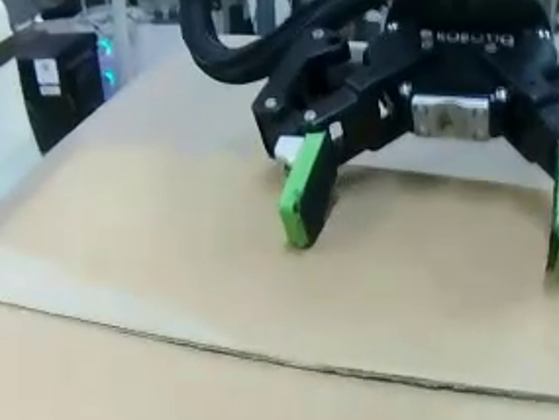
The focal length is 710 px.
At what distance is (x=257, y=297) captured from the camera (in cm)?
23.3

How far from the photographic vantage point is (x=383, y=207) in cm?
27.7

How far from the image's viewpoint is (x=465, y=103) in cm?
26.5

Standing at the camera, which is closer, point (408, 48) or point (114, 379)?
point (114, 379)

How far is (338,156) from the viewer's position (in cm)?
27.6

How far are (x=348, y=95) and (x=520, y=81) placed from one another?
6.6 centimetres

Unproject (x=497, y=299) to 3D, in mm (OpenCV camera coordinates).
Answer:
(72, 29, 225)

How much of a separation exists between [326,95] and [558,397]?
0.543ft

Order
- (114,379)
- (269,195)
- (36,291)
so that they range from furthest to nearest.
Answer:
(269,195) > (36,291) > (114,379)

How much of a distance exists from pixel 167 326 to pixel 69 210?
79mm

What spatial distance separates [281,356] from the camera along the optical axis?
0.209 metres

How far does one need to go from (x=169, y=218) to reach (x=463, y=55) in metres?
0.134

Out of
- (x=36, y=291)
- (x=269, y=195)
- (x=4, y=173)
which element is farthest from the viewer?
(x=4, y=173)

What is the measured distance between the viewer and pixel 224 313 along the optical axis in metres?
0.228

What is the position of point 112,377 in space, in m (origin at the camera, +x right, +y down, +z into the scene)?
(-0.050, 0.048, 0.201)

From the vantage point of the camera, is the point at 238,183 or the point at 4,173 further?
the point at 4,173

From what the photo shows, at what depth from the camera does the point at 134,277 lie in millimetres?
247

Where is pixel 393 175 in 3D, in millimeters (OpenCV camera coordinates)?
(48, -15, 300)

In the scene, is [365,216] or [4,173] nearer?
[365,216]

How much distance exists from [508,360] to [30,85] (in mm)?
1988

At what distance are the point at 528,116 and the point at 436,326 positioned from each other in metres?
0.097

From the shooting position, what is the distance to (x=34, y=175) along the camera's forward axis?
1.790ft

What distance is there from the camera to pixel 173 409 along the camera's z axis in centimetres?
19.2
